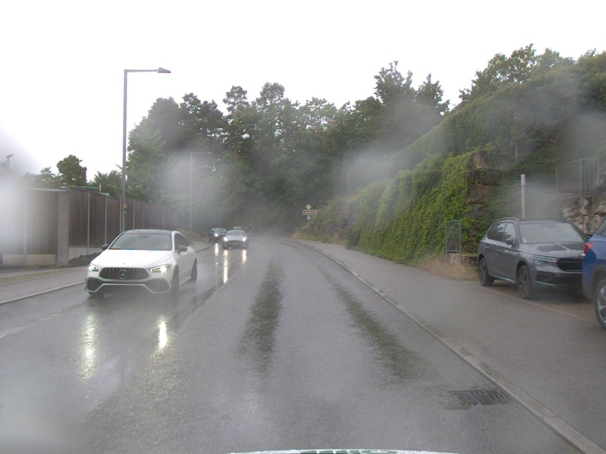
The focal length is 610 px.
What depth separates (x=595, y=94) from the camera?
58.4ft

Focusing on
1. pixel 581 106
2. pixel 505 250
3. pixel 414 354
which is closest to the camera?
pixel 414 354

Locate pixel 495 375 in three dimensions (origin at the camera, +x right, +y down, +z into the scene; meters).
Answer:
(1.97, 1.46, 6.25)

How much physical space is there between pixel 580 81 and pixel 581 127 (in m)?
1.30

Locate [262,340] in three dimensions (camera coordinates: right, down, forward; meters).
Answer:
(-0.55, 1.47, 8.29)

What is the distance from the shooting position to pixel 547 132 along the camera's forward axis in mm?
18492

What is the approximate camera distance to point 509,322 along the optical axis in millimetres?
9192

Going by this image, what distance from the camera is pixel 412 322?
386 inches

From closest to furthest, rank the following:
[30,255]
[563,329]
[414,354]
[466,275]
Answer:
1. [414,354]
2. [563,329]
3. [466,275]
4. [30,255]

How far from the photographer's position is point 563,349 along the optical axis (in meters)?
7.16

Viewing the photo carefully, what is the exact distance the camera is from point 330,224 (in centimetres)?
5311

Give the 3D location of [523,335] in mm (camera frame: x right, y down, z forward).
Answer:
(2988, 1397, 8237)

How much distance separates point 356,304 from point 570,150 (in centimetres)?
1025

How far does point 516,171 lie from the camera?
18.6m

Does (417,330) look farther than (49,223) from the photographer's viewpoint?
No

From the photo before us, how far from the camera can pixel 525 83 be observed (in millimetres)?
18958

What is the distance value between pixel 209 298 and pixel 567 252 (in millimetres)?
7349

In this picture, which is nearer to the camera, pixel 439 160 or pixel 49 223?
pixel 439 160

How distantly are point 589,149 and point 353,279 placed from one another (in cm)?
798

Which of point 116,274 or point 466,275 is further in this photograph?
point 466,275

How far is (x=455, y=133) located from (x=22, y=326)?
17956 millimetres

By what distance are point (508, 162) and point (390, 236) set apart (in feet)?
29.3

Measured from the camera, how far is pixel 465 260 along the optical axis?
55.1 feet
